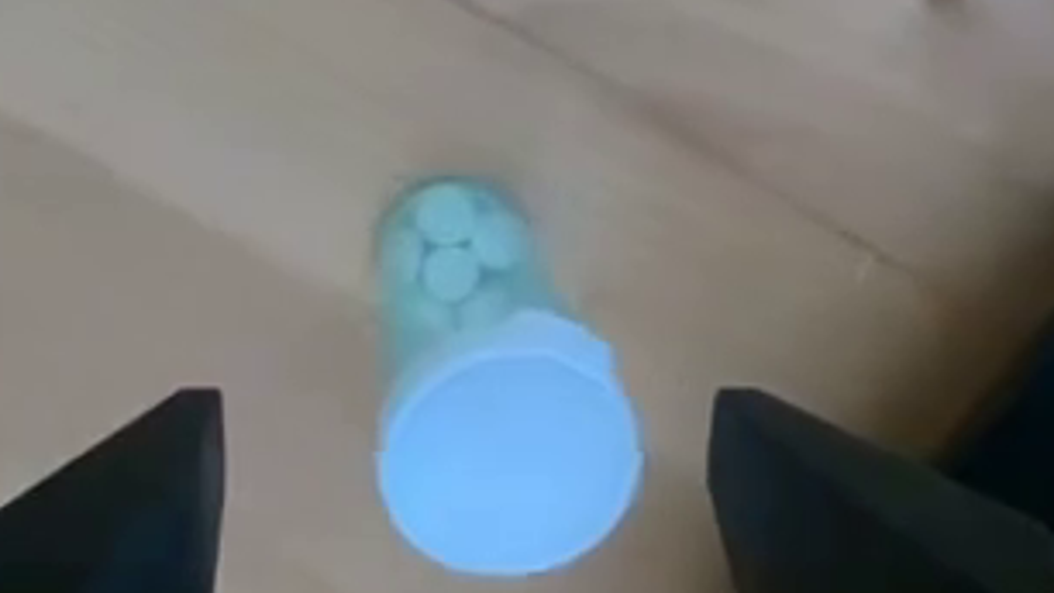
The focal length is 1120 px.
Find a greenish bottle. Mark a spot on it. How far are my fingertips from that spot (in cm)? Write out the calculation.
Where the fingertips would meet: pixel (498, 430), depth ~ 10.9 cm
Greenish bottle: pixel (494, 401), depth ~ 10.8 cm
Forward = object depth - fingertip depth = 10.8 - 10.9 = -0.1 cm
Right of the fingertips ~ -0.1 cm
Down from the fingertips ~ -0.3 cm
Straight-line distance = sqrt(forward**2 + right**2 + down**2) = sqrt((-0.1)**2 + (-0.1)**2 + (-0.3)**2) = 0.3 cm
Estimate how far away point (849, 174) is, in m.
0.16
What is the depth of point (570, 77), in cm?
15.9
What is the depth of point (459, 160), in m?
0.16
